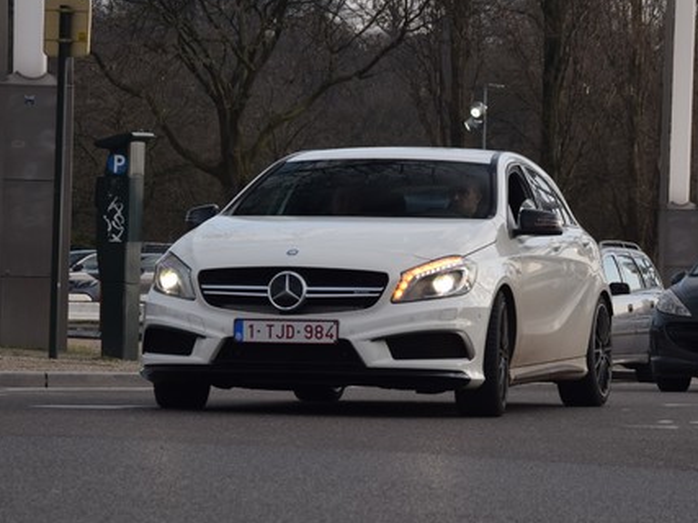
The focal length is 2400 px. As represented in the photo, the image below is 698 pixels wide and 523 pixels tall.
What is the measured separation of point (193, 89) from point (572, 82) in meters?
13.5

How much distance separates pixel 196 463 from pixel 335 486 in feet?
3.32

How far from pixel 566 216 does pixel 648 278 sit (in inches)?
461

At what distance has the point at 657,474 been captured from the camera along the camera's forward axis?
1043cm

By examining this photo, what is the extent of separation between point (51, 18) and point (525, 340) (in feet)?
29.7

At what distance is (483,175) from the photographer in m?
15.0

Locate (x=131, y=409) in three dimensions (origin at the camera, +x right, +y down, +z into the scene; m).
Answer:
(-1.28, 0.87, 14.13)

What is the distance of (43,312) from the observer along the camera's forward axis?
24674 mm

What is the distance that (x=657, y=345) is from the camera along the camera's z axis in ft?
69.8

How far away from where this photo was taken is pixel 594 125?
181 ft

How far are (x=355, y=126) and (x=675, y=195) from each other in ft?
138

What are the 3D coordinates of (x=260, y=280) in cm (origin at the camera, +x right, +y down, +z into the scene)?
(-49, 10, 1321)

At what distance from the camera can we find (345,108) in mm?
78896

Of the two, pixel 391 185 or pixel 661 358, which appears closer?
pixel 391 185

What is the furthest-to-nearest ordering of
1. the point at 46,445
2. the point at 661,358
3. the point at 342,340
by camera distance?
1. the point at 661,358
2. the point at 342,340
3. the point at 46,445

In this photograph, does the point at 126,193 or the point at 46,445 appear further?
the point at 126,193

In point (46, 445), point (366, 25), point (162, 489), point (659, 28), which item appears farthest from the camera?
point (659, 28)

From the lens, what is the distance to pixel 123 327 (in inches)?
906

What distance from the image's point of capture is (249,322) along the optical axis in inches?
518

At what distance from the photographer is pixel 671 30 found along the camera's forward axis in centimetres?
3697

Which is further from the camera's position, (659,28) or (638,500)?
(659,28)

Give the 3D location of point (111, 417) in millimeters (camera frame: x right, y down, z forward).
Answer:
(-1301, 857, 13192)

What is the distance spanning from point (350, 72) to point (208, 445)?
33248 mm
